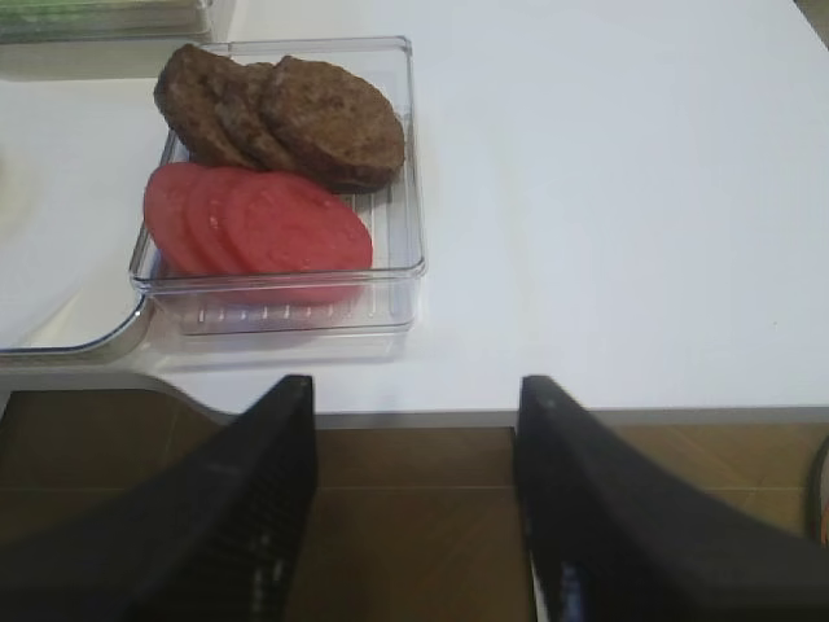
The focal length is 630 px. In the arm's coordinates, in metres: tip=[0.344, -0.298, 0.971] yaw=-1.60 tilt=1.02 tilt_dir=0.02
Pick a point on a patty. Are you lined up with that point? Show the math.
Patty: at (334, 122)
Going straight down, the gripper lands at: (440, 595)
Gap right in the picture: about -0.054 m
Gap up in the picture: about 0.241 m
Picture right, in the arm's axes = (cos(yaw), sin(yaw)) = (cos(-1.60), sin(-1.60)) = (-0.029, -1.000)
Picture up, in the arm's axes = (-sin(yaw), cos(yaw)) = (1.000, -0.029)
Move = gap right * picture right + gap up * picture up = -0.054 * (-0.029, -1.000) + 0.241 * (1.000, -0.029) = (0.243, 0.047) m
Target = tip + move = (0.344, -0.298) + (0.243, 0.047) = (0.587, -0.251) m
Distance to move = sqrt(0.243^2 + 0.047^2) = 0.248 m
Lined up (within 0.02 m)? 0.248 >= 0.02, so no
